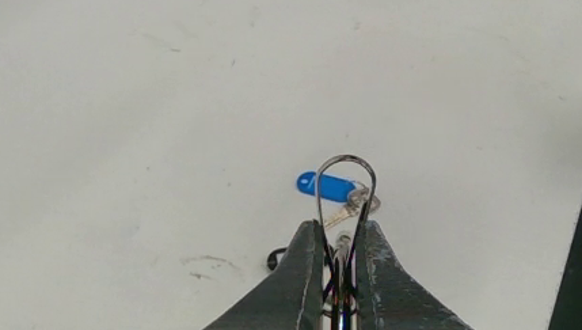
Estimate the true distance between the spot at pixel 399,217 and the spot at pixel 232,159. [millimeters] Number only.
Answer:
150
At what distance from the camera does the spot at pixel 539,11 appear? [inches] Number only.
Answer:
23.6
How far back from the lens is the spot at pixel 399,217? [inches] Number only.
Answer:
17.3
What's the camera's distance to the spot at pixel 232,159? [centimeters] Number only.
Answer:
50.0
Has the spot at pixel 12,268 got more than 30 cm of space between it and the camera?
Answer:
yes
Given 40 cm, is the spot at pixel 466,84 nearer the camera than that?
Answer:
no
